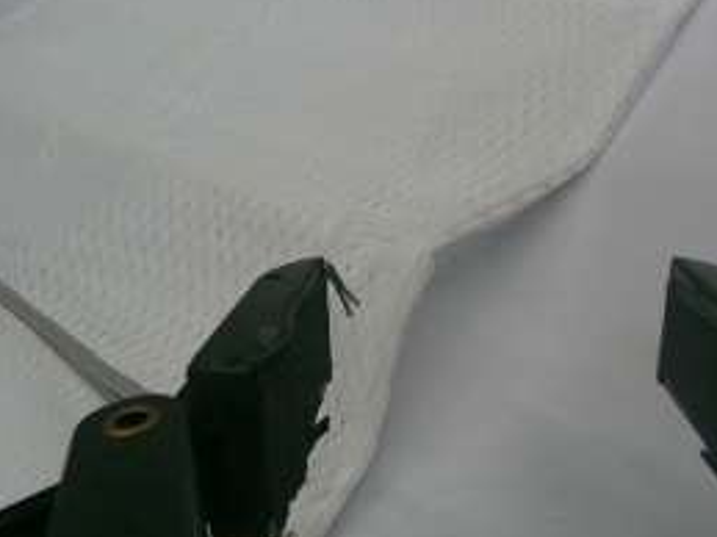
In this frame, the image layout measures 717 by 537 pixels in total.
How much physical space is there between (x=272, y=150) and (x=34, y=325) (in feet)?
0.362

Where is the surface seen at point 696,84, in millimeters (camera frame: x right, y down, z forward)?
(120, -66, 198)

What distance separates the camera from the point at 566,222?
188 mm

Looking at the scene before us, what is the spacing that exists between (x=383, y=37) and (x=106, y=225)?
14.3 cm

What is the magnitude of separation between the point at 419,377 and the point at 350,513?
4.1 centimetres

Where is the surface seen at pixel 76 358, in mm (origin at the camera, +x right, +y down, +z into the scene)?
(-97, 32, 226)

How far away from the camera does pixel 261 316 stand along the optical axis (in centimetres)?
8.4

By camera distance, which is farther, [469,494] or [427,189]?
[427,189]

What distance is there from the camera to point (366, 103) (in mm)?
251

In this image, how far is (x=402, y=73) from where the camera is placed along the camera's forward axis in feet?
0.834

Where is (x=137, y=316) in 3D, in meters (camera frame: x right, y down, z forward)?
(-0.077, 0.017, 0.227)

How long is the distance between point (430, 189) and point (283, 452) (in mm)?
150

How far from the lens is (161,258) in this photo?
0.238m

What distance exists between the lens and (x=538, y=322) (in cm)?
17.3

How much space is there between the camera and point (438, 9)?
270 mm

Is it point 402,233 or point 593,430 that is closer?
point 593,430

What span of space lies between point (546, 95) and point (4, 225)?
9.32 inches

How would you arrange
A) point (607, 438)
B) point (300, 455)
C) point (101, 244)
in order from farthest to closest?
point (101, 244) → point (607, 438) → point (300, 455)

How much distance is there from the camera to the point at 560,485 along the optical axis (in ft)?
0.482

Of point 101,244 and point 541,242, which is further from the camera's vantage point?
point 101,244

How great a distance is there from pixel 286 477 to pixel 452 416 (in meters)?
0.097

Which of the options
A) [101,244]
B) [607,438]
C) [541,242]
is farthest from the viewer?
[101,244]

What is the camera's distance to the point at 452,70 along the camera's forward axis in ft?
0.803
